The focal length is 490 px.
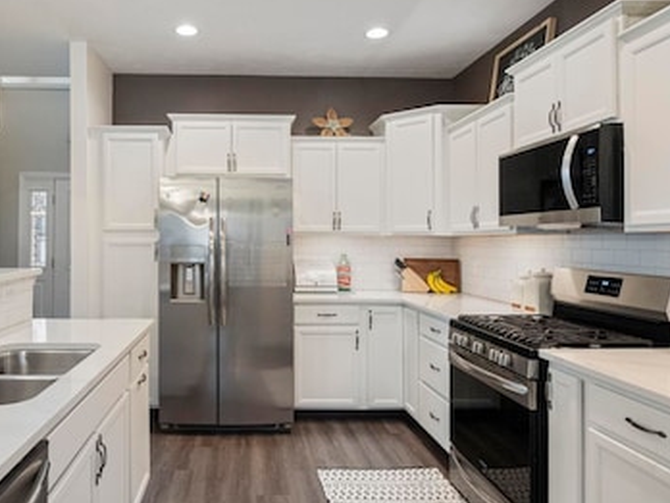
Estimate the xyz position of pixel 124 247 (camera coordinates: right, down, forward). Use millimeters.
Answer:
(-1651, -31, 3565)

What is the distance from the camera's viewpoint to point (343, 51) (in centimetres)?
376

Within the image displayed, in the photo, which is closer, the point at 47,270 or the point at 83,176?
the point at 83,176

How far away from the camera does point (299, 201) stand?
397 cm

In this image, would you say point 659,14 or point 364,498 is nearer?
point 659,14

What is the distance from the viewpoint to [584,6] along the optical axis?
2959 mm

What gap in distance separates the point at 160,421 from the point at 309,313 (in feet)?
4.31

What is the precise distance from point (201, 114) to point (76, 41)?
103 cm

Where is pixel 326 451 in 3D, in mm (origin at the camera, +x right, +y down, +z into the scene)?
(-88, 1281, 3211)

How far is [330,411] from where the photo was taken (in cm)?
384

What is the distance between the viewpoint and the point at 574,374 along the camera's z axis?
77.7 inches

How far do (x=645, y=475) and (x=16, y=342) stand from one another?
223 centimetres

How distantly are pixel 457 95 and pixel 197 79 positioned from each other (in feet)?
7.38

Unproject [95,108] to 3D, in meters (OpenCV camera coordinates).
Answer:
(-1.85, -1.10, 3.46)

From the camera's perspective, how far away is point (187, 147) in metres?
3.62

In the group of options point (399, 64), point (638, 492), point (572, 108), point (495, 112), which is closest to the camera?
point (638, 492)

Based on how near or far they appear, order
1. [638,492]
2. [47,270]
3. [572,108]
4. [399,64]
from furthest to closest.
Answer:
[47,270] → [399,64] → [572,108] → [638,492]

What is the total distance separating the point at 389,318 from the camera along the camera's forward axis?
381cm

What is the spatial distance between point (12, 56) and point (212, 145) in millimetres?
1785

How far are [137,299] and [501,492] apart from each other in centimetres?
264

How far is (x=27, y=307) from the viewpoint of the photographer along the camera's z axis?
2.24 m

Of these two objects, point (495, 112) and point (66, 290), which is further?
point (66, 290)

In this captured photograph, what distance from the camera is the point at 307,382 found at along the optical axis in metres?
3.68
